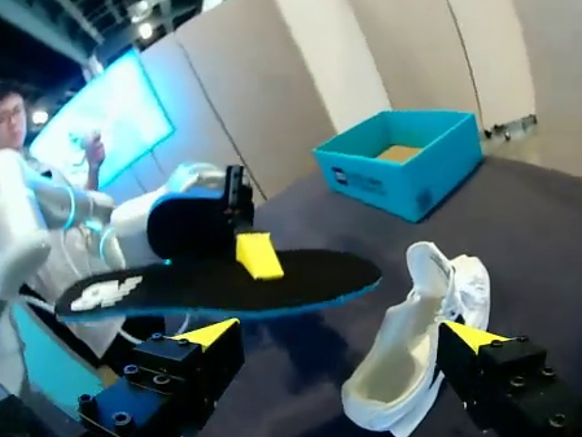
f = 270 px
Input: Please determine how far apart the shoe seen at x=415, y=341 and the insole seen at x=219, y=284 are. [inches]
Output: approx 9.9 inches
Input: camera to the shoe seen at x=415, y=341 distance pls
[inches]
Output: About 11.2 inches.
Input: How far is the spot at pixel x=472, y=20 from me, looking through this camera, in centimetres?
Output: It's roughly 137.7 centimetres from the lens.
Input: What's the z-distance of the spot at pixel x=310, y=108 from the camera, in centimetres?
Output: I'd estimate 171.4 centimetres.
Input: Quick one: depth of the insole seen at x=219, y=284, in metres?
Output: Approximately 0.168 metres.
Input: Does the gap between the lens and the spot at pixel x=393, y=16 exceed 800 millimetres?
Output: Yes
